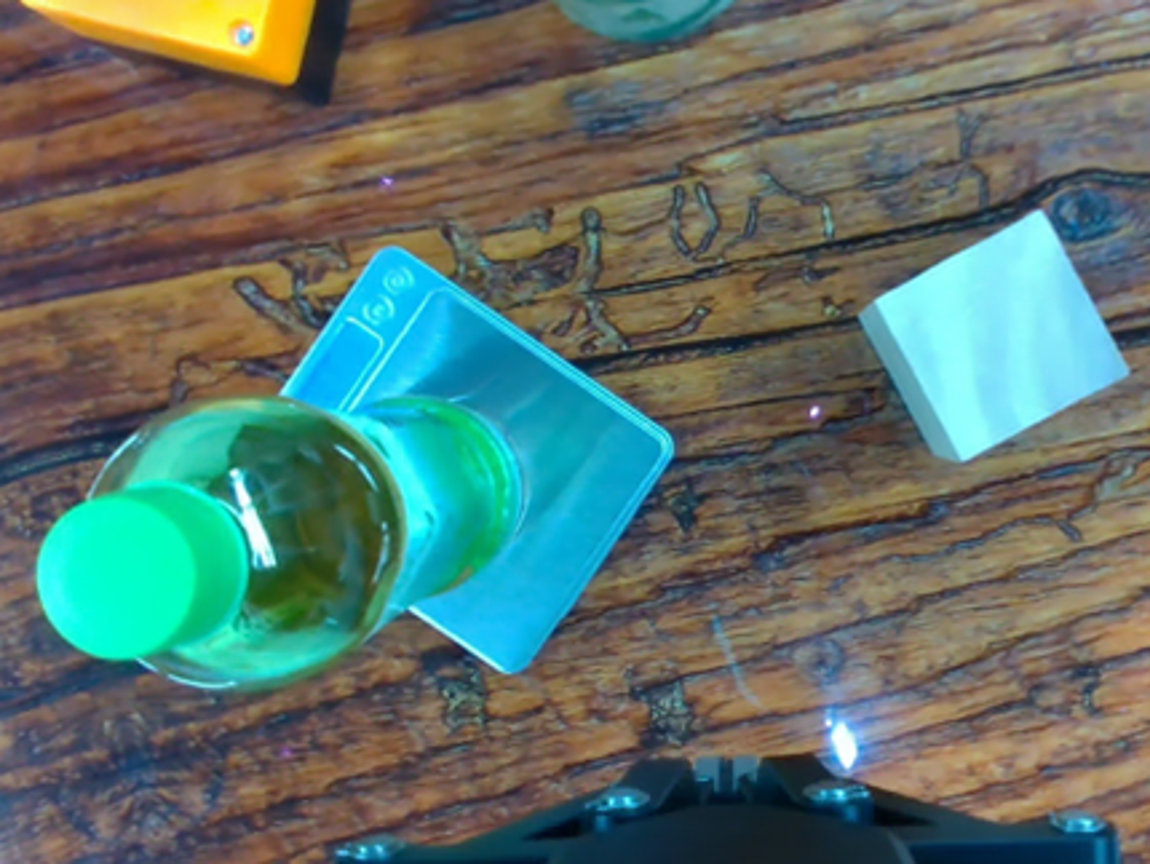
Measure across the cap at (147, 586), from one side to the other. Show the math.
Physical span ≈ 2.9 cm
Edges: (116, 493), (168, 648)
Span in pixels = √((168 − 116)² + (648 − 493)²) = 163 px
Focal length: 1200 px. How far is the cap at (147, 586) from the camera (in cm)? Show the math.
Depth = focal length × physical span / span in pixels = 1200 × 2.9 / 163 = 21.3 cm
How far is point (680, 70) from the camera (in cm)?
43.3
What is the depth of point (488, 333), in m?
0.427
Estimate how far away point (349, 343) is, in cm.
42.9
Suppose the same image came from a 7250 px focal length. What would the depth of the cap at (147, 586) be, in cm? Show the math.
Depth = focal length × physical span / span in pixels = 7250 × 2.9 / 163 = 129.0 cm
